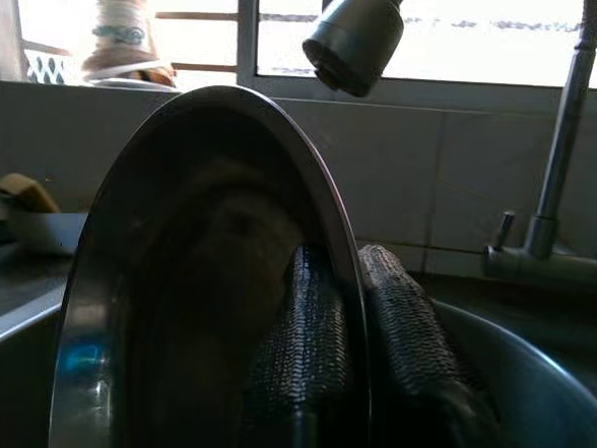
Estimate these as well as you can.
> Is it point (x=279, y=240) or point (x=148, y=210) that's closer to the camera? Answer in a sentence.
Point (x=279, y=240) is closer.
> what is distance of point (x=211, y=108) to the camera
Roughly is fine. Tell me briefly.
Depth: 0.14 meters.
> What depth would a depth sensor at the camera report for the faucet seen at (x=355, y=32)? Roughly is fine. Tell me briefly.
0.22 meters.
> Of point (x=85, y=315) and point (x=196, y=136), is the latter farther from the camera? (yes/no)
no
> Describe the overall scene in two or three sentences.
A gripper is holding a dark, shiny, round dish upright by its rim over what looks like a kitchen sink. Behind it are a tiled wall, a metal tap and a bright window. The foreground is quite dark because the light comes from behind.
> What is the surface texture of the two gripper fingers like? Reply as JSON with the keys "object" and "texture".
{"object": "gripper fingers", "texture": "rough and bumpy, like a woven or knitted mesh"}
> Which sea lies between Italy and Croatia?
The Adriatic Sea
